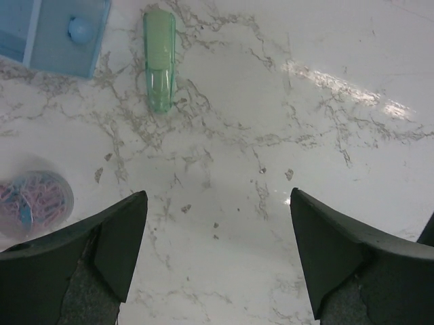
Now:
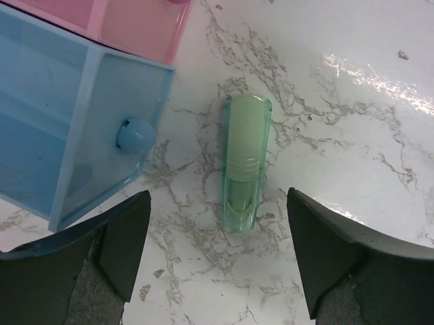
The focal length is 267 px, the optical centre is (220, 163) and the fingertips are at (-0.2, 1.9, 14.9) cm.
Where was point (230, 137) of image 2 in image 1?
[148, 38]
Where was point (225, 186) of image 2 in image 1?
[149, 77]
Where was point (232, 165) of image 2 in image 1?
[151, 59]
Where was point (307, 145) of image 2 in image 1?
[202, 47]
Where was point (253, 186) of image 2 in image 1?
[167, 73]
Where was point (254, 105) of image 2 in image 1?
[162, 17]
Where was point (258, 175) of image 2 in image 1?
[170, 66]
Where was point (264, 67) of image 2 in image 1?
out of view
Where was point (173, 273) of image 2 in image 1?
[119, 155]
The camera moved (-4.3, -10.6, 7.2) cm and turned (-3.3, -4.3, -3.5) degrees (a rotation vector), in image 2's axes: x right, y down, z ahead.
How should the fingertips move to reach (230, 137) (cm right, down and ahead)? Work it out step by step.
In image 1: (148, 38)
Lens distortion: small
With the camera's turn undone = (148, 38) rotated by (3.3, 4.3, 3.5) degrees = (176, 17)
Parallax in y = 17 - 137 = -120 px
Pixels from centre = 17 - 163 = -146 px
Depth = (focal length · move down - pixels from centre · move ahead) / parallax = (267 · (-10.6) - (-146) · 7.2) / (-120) = (-2830.2 - (-1051.2)) / (-120) = -1779 / (-120) = 14.8 cm
Right of the camera = (x - centre x) · depth / focal length = (230 - 220) · 14.8 / 267 = 0.6 cm
Down from the camera = (y - centre y) · depth / focal length = (137 - 163) · 14.8 / 267 = -1.4 cm
Offset = (right, down, depth) - fingertips = (0.6, -1.4, 14.8) - (-0.2, 1.9, 14.9) = (0.8, -3.3, -0.1) cm
If I closed now, would that point be between the fingertips? no
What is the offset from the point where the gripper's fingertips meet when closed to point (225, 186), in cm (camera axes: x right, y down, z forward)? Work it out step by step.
In image 1: (149, 77)
Lens distortion: small
With the camera's turn undone = (149, 77) rotated by (3.3, 4.3, 3.5) degrees = (175, 58)
Parallax in y = 58 - 186 = -128 px
Pixels from centre = 58 - 163 = -105 px
Depth = (focal length · move down - pixels from centre · move ahead) / parallax = (267 · (-10.6) - (-105) · 7.2) / (-128) = (-2830.2 - (-756)) / (-128) = -2074.2 / (-128) = 16.2 cm
Right of the camera = (x - centre x) · depth / focal length = (225 - 220) · 16.2 / 267 = 0.3 cm
Down from the camera = (y - centre y) · depth / focal length = (186 - 163) · 16.2 / 267 = 1.4 cm
Offset = (right, down, depth) - fingertips = (0.3, 1.4, 16.2) - (-0.2, 1.9, 14.9) = (0.5, -0.5, 1.3) cm
If I closed now, would that point be between the fingertips? maybe
